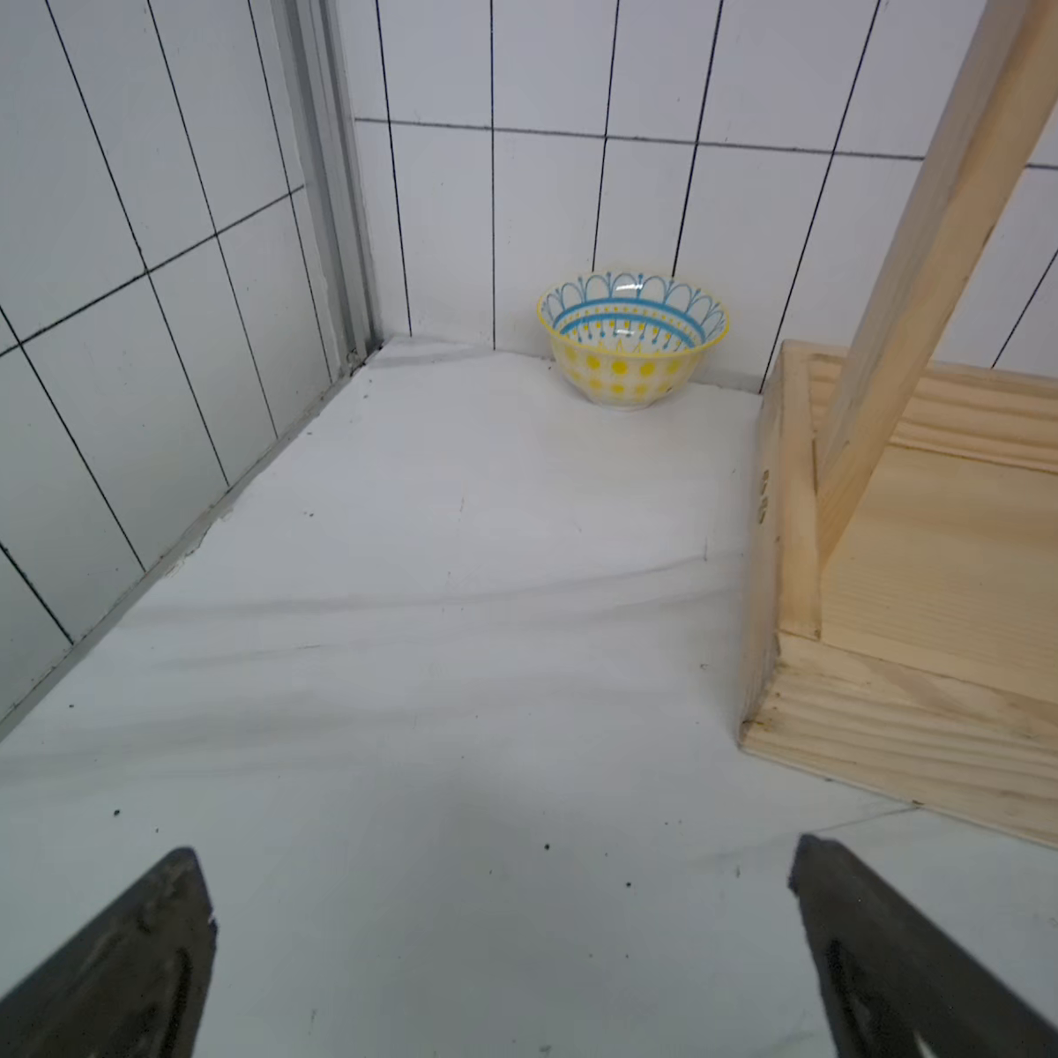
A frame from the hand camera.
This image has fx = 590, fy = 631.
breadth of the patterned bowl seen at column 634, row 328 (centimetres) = 11
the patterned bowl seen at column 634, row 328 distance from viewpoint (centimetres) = 40
